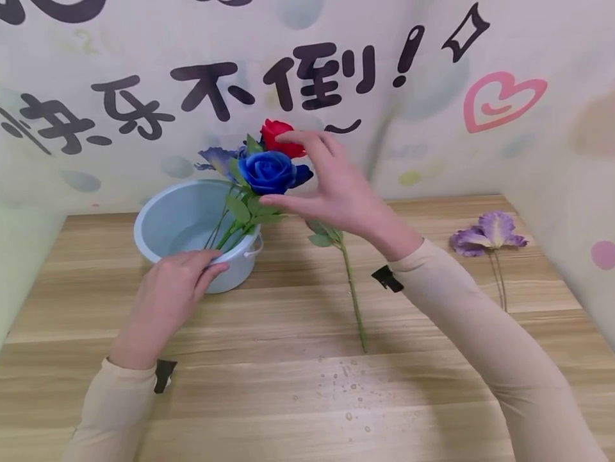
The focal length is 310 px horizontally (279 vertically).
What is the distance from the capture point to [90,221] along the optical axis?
64.4 centimetres

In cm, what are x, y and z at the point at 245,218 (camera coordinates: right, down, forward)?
(-9.0, -1.9, 43.7)

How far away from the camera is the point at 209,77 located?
424 millimetres

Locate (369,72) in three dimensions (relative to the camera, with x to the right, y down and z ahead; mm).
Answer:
(86, -244, 436)

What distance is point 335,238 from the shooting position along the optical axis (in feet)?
2.061

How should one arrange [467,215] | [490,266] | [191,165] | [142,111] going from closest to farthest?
[142,111]
[191,165]
[490,266]
[467,215]

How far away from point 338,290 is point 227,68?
0.433 meters

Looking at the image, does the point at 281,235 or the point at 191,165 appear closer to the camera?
the point at 191,165

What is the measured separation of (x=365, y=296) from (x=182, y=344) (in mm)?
328

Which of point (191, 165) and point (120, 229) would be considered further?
point (120, 229)

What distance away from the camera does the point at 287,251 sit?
2.054ft

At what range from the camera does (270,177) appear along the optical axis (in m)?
0.369

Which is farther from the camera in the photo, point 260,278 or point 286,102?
point 260,278

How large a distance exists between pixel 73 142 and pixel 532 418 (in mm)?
700

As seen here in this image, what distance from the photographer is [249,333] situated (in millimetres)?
511

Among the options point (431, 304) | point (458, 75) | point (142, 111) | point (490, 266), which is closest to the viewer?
point (431, 304)

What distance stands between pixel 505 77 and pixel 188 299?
0.590m

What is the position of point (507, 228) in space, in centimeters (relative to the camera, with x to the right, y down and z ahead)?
(39.6, -0.5, 63.7)

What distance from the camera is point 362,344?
51.7cm

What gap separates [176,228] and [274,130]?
0.263m

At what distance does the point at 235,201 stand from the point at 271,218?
5.7cm

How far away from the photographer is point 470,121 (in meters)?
0.564

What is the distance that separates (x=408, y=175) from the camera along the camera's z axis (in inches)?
26.06
